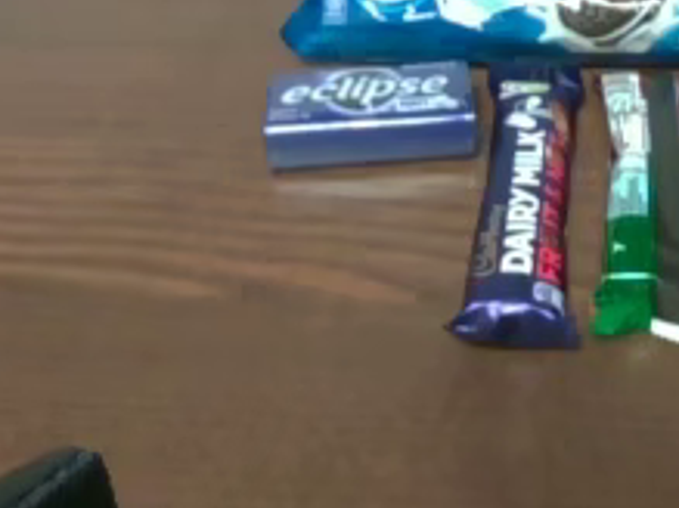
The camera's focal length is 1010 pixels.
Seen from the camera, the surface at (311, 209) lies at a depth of 0.38 metres.
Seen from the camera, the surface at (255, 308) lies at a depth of 0.35 metres.
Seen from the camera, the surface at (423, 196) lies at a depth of 0.38 metres.
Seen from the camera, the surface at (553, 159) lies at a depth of 0.35 metres.
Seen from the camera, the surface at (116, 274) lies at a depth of 0.37 metres.
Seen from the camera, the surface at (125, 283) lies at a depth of 0.36 metres.
